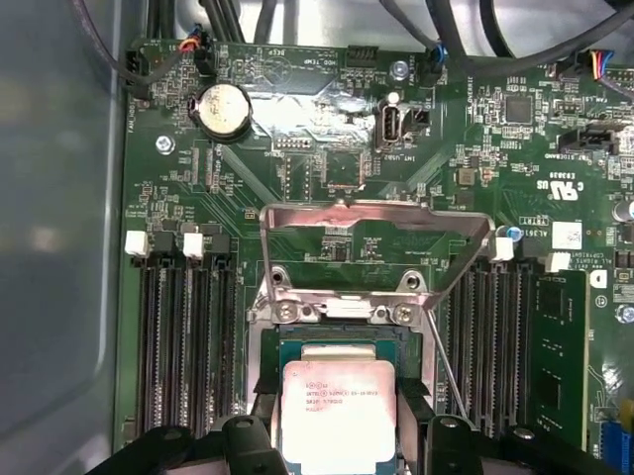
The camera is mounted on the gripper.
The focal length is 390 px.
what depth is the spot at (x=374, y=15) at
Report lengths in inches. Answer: 7.0 in
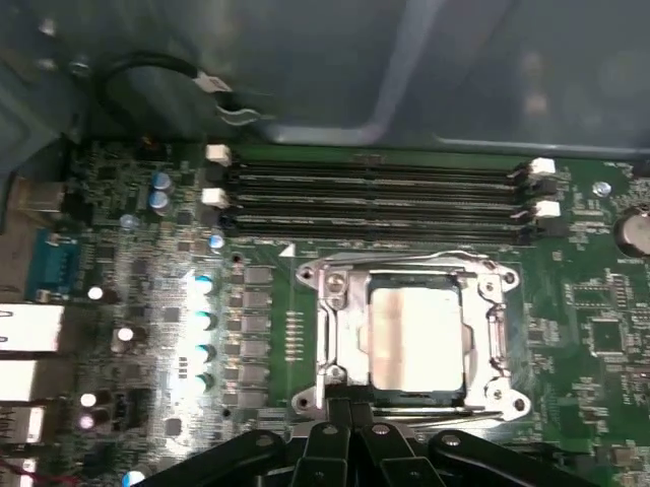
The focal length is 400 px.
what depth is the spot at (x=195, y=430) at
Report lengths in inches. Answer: 6.6 in
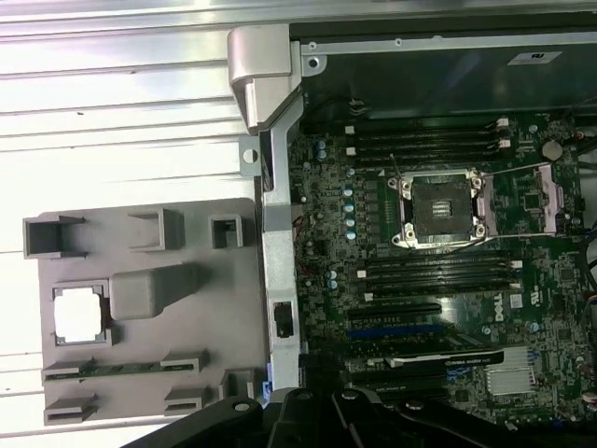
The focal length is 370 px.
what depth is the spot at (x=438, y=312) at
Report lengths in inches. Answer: 14.0 in
